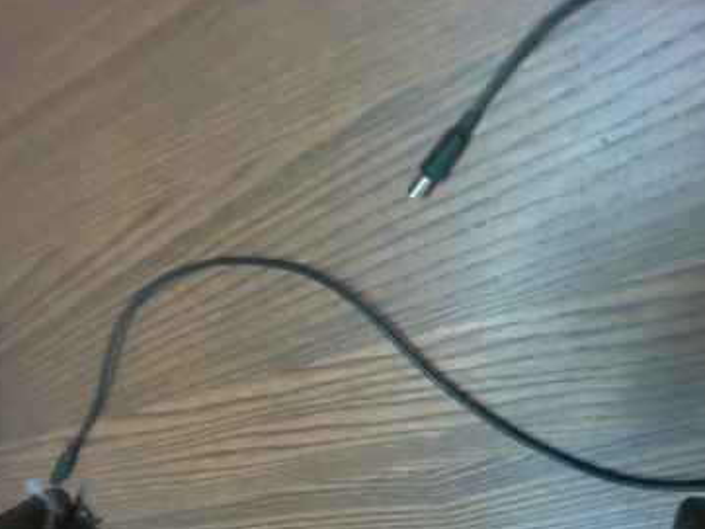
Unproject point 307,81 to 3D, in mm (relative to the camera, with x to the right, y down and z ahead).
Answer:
(-23, -98, 345)

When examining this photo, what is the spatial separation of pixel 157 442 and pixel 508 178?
283mm

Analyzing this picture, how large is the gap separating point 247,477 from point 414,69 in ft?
0.850

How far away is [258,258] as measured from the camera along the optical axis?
0.370 m

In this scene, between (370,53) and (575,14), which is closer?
(575,14)

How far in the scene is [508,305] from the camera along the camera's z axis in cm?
31.0

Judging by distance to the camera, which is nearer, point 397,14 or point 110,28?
point 397,14

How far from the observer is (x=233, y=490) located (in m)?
0.397

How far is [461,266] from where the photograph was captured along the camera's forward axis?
0.318 meters

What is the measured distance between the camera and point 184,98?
38.1 cm

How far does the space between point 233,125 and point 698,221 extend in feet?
0.810

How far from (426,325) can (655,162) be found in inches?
5.27

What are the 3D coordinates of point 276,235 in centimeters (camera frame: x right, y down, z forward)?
(-4.2, -1.6, 36.3)

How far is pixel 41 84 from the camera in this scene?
429 millimetres

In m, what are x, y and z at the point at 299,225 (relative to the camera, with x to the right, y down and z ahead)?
(-0.029, -0.021, 0.356)

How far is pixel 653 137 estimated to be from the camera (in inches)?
10.81

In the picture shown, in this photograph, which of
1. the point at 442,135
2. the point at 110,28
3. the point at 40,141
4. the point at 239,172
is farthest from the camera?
the point at 40,141

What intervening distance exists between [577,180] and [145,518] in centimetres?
35.5

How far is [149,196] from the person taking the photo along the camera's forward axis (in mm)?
400

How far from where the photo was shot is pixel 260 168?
363 millimetres

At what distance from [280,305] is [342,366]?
0.051 metres

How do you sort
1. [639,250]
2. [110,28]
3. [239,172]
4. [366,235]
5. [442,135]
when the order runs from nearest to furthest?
[639,250], [442,135], [366,235], [239,172], [110,28]

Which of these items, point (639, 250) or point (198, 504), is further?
point (198, 504)
